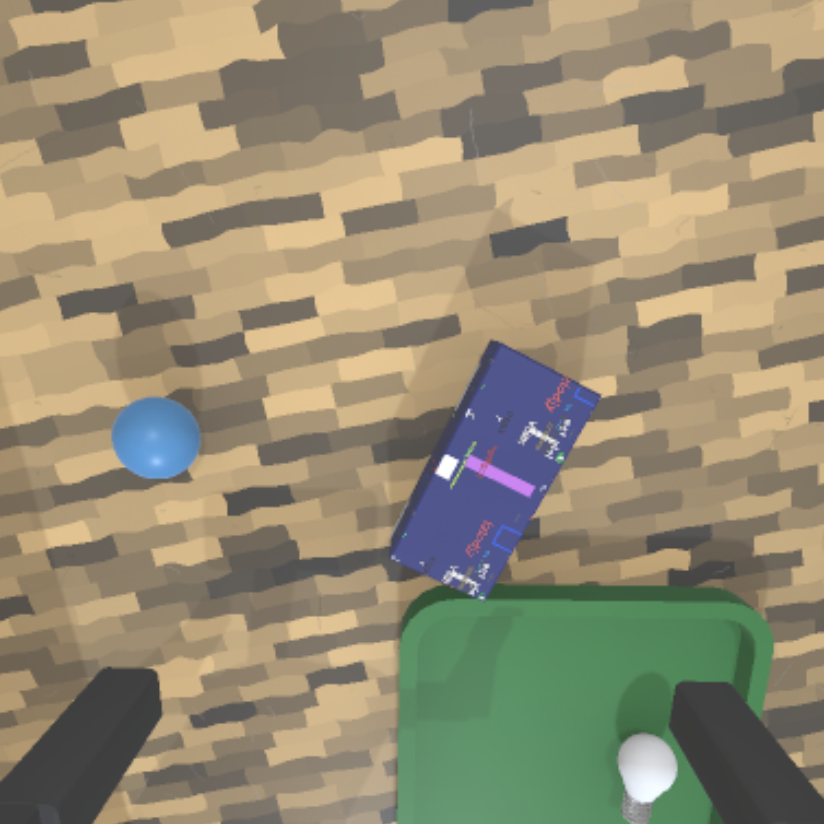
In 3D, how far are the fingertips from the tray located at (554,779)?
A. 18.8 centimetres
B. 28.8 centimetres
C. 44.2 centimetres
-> A
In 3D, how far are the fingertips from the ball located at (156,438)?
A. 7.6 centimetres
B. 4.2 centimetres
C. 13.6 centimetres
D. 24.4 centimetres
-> C
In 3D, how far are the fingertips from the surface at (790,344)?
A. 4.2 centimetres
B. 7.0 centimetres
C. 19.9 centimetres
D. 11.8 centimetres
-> C
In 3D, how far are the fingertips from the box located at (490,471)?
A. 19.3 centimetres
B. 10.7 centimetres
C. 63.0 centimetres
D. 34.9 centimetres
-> B
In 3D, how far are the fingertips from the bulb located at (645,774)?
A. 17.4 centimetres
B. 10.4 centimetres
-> A
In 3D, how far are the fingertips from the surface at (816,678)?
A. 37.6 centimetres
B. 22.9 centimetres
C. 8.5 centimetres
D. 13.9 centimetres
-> B
